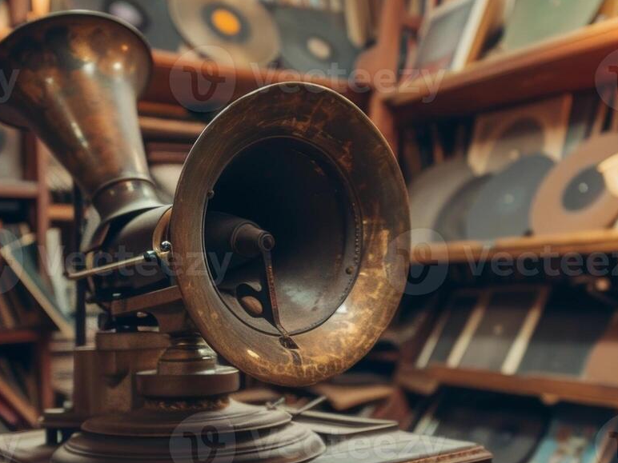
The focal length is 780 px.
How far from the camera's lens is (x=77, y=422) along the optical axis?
1223 mm

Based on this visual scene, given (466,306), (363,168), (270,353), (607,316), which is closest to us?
(270,353)

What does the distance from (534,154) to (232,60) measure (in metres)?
0.98

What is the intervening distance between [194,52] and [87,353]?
140cm

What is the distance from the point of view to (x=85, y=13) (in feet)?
4.18

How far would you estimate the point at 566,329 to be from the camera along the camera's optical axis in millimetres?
2133

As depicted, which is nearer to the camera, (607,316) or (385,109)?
(607,316)

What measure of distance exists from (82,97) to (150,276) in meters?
0.36

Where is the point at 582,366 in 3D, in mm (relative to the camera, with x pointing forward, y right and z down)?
(2003, 727, 359)

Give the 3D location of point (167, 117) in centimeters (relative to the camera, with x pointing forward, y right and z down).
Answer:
(259, -45, -36)

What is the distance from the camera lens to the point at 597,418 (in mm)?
2057

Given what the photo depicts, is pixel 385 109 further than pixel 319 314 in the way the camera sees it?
Yes

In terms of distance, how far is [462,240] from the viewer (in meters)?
2.36

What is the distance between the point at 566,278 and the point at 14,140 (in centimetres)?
163

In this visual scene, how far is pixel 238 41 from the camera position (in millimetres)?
2593

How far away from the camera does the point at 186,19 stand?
255 cm

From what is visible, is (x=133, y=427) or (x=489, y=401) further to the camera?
(x=489, y=401)

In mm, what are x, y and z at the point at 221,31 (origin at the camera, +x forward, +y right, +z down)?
(2578, -274, -635)

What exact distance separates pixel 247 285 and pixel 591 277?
55.0 inches

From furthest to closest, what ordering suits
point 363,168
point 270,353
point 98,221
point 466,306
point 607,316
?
point 466,306, point 607,316, point 98,221, point 363,168, point 270,353

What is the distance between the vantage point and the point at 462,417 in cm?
235

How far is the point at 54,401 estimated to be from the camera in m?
2.18

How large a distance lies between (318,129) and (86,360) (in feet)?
1.70
